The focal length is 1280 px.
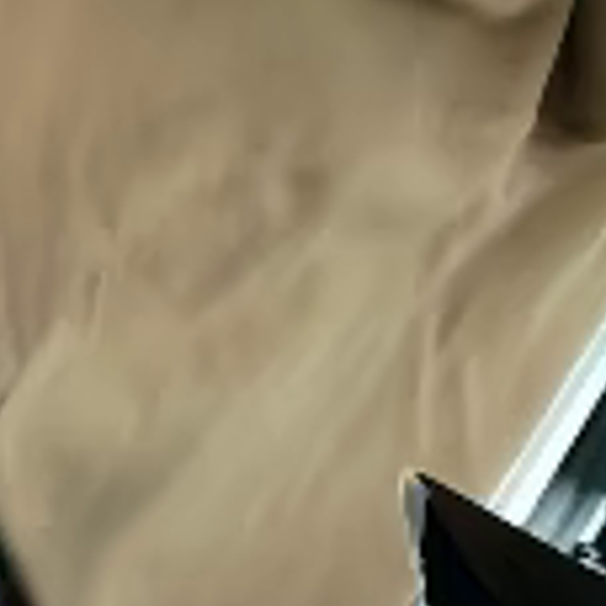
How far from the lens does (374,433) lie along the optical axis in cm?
27.8

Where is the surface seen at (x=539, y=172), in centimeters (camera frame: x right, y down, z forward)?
(5.1, -2.8, 28.4)

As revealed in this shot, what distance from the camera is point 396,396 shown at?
0.279m

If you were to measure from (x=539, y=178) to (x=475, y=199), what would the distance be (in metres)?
0.028

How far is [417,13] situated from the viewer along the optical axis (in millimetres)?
209

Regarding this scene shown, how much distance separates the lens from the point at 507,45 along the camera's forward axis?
0.779 ft

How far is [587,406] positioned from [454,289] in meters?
0.140

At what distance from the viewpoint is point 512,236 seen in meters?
0.292

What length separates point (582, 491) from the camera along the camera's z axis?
1.511 feet

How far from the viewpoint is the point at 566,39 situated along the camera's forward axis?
25.8 centimetres

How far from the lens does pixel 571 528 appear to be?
47.5cm

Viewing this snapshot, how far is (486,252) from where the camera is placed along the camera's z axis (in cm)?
28.6

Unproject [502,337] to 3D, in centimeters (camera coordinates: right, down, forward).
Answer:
(4.8, 0.8, 31.2)

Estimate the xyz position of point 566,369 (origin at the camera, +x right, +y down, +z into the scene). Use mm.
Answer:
(75, 19, 372)
